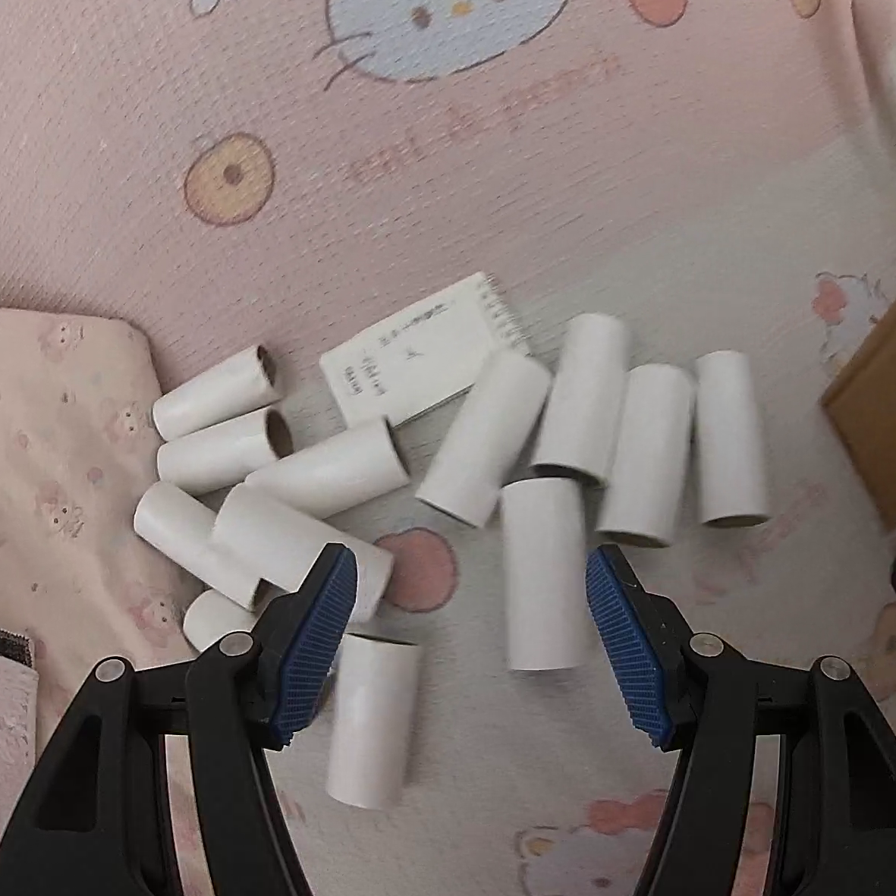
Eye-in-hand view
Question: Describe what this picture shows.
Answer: A black gripper is open above a scatter of white tubes and a small spiral notepad with handwriting, all lying on cartoon-patterned fabric.

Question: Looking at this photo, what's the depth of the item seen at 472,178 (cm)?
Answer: 30.0 cm

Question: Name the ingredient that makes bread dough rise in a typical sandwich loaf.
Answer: Yeast

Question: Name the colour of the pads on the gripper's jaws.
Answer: Blue

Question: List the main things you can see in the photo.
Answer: Cardboard tubes, notepad, patterned fabric, gripper jaws

